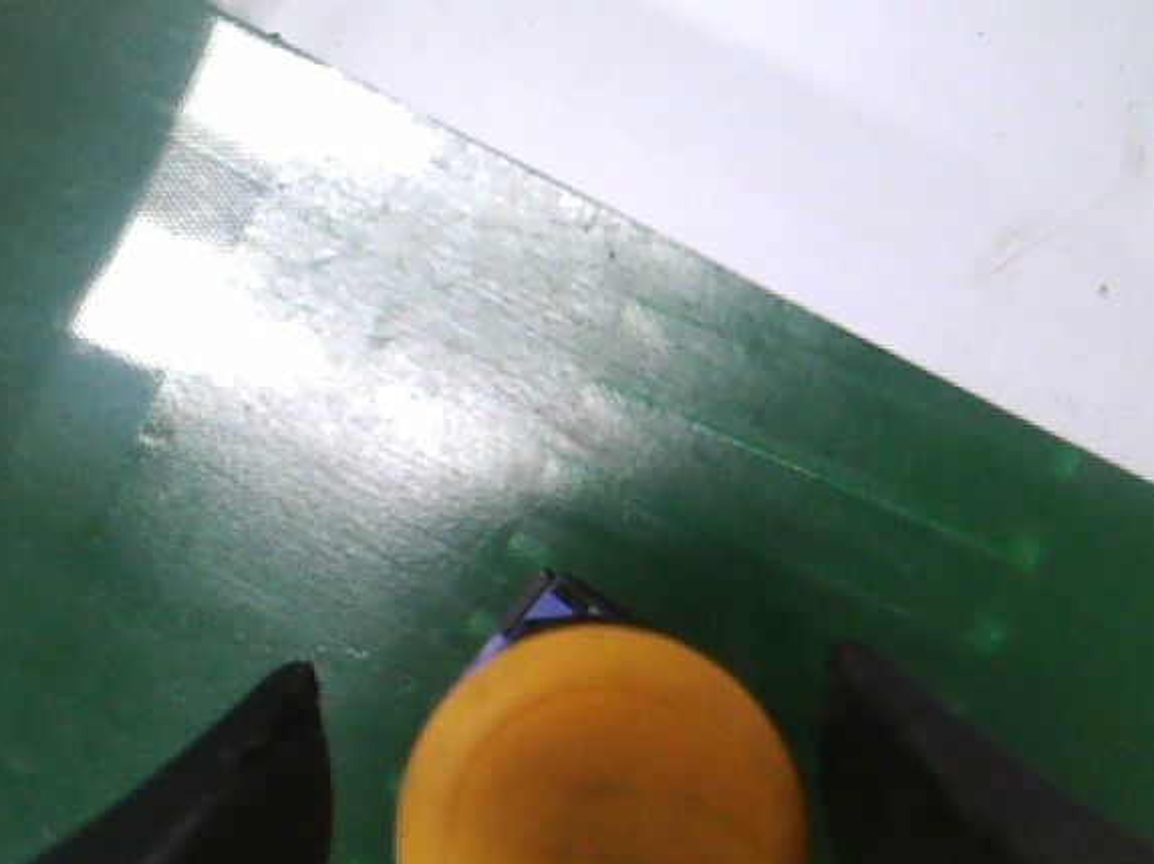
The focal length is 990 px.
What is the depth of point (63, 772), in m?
0.160
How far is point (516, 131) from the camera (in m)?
0.244
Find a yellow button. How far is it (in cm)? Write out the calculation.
Pixel: (601, 810)
Endpoints: (401, 795), (800, 795)
Size in the image = 800 − 401 = 399 px
Real size ≈ 4.1 cm
Distance = focal length × real size ÷ size in the image = 990 × 4.1 ÷ 399 = 10.2 cm
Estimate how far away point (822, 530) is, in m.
0.164
